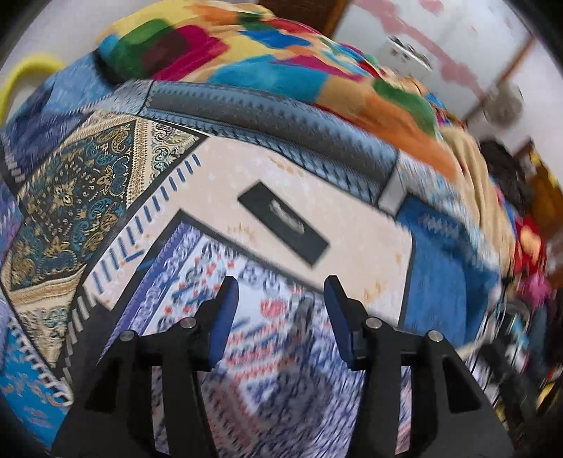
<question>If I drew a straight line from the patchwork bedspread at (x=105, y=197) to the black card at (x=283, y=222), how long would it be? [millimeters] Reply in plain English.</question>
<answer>~144 mm</answer>
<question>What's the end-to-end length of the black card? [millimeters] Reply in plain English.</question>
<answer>Looks like 74 mm.</answer>
